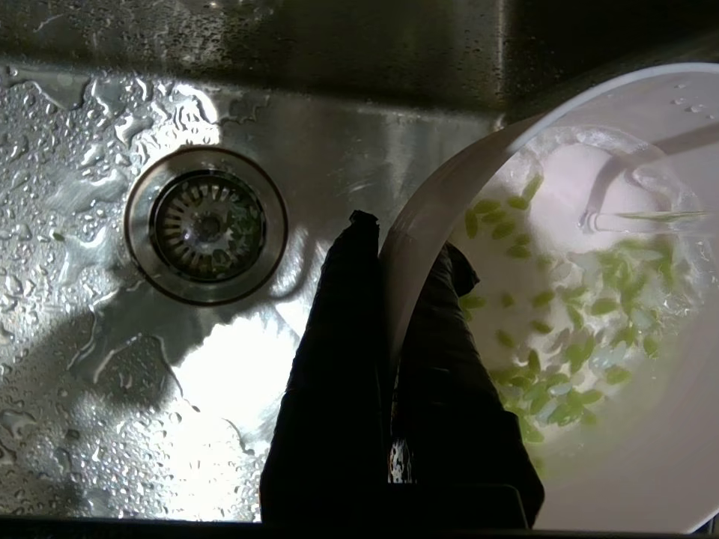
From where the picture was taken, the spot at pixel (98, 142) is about 13 in away.
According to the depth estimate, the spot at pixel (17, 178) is 12 in from the camera.
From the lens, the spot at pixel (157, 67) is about 13 in away.
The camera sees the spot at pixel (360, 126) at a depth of 15 in.
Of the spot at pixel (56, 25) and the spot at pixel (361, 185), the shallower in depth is the spot at pixel (56, 25).
